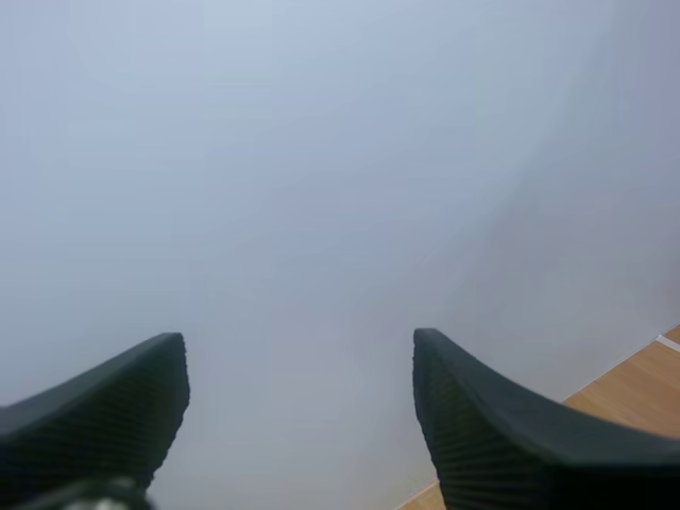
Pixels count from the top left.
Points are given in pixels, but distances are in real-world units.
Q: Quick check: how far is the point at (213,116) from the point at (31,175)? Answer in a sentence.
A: It's about 13.3cm.
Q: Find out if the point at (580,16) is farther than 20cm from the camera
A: Yes
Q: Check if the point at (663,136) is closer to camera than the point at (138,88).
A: No
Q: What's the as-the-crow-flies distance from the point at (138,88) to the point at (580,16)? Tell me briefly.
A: Just about 40.5cm.
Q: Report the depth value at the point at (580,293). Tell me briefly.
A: Around 51.4cm.
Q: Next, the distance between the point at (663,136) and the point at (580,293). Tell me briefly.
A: About 20.5cm, straight-line.
